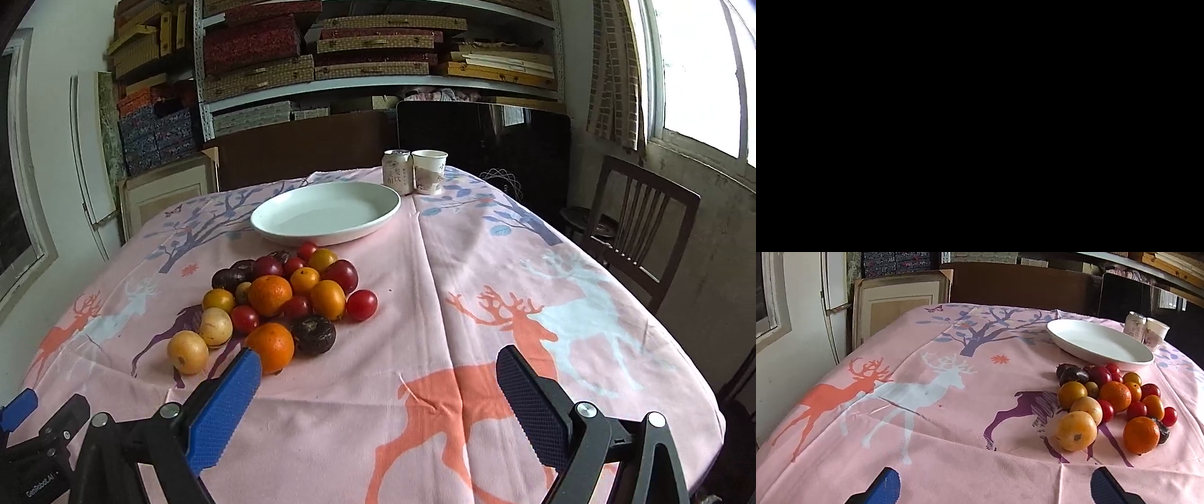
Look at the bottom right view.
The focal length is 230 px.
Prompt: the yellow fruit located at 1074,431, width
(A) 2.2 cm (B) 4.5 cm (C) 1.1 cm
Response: B

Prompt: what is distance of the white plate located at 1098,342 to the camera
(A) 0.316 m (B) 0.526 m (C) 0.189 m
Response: B

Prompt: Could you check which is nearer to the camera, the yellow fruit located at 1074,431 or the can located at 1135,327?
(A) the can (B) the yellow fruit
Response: B

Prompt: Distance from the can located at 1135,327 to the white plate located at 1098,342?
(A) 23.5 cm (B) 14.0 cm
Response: B

